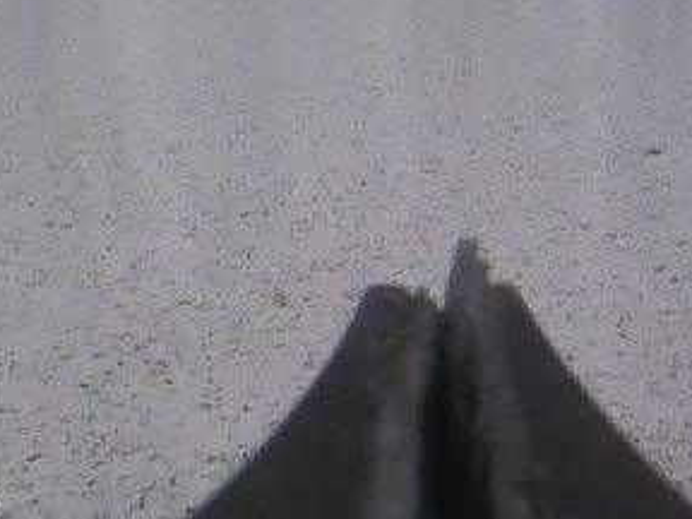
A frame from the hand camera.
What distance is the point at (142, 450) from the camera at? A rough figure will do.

29 cm

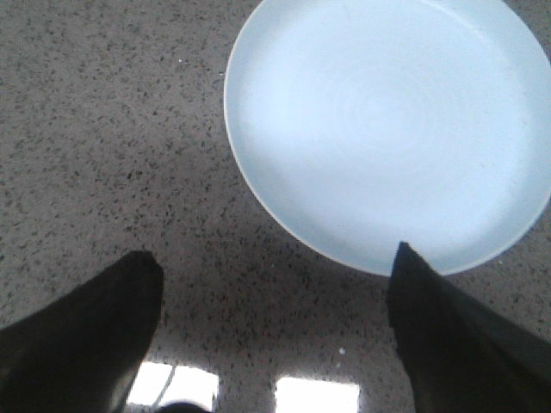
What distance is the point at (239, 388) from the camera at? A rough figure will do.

21 cm

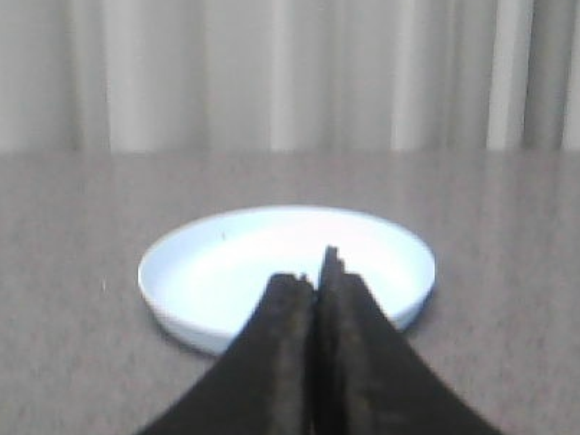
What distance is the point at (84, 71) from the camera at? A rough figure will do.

74 cm

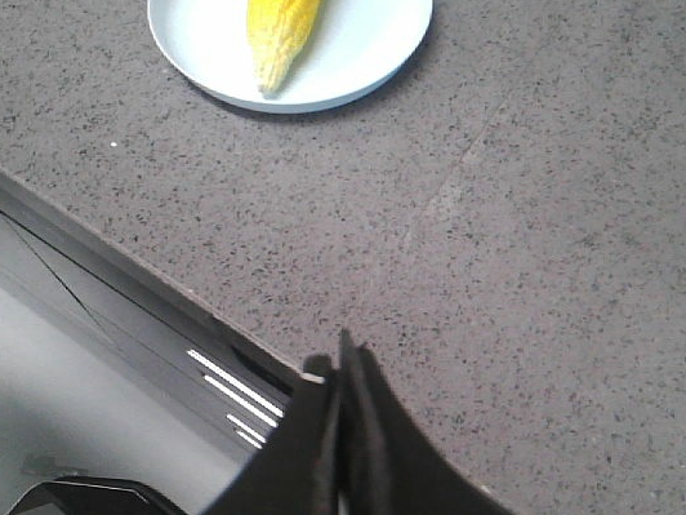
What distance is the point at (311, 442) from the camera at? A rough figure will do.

8 cm

